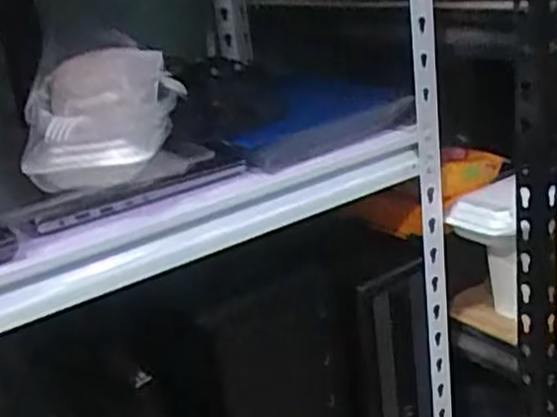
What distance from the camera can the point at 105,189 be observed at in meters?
0.661

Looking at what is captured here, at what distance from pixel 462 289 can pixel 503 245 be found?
187 mm

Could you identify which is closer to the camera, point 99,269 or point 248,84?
point 99,269

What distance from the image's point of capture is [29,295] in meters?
0.605

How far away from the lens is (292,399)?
35.42 inches

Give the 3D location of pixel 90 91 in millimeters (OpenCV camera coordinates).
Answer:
(-180, -112, 719)

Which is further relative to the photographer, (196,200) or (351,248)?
(351,248)

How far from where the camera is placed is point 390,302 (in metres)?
0.859

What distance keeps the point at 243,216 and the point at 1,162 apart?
53.5cm

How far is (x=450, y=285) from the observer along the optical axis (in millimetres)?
1041

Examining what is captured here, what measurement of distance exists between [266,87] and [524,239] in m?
0.358

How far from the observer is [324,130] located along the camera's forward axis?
759 millimetres

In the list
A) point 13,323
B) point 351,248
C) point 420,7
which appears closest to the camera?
point 13,323

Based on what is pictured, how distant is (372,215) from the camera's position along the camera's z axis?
3.012 feet

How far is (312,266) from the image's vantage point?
804 mm

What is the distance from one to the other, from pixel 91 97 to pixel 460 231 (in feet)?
1.444

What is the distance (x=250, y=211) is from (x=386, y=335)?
27.5cm

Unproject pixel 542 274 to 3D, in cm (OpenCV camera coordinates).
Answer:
(29.8, 7.4, 82.5)

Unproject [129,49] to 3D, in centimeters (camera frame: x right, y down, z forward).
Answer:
(-15.1, -16.0, 75.5)

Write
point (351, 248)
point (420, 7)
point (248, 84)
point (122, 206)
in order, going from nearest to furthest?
point (122, 206), point (420, 7), point (351, 248), point (248, 84)

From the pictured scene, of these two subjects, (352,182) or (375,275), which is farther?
(375,275)

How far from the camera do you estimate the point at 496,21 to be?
29.63 inches

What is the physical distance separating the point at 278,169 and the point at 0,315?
289 mm
